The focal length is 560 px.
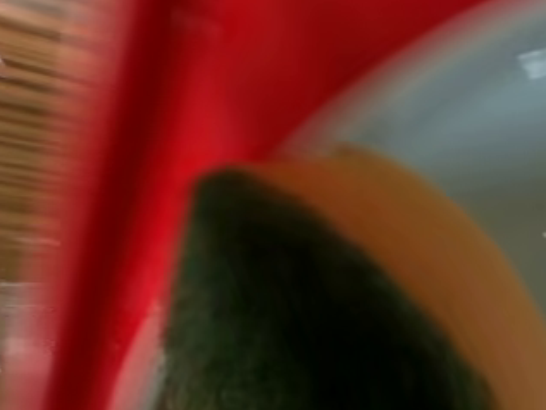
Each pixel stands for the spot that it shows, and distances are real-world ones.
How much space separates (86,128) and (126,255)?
23 millimetres

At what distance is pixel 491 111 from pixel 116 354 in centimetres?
8.1

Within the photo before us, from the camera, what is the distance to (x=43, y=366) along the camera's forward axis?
0.336 feet

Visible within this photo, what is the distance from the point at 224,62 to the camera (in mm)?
95

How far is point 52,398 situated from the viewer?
104 millimetres

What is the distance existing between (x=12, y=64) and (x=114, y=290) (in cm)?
4.2

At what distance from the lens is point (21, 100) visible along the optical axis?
0.293 ft

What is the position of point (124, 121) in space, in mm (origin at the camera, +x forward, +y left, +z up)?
(93, 25, 14)

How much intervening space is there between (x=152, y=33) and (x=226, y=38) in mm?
12

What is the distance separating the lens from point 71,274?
9.8 cm

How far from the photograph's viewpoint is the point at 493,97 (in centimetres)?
10.1

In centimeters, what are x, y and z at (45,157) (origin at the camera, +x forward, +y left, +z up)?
(9.2, 3.9, 0.8)

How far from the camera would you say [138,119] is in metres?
0.093

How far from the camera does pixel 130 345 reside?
0.102 meters

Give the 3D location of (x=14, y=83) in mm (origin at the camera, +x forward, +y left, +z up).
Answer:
(88, 42, 20)

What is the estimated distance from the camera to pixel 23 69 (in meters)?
0.088

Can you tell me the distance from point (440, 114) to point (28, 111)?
0.070m
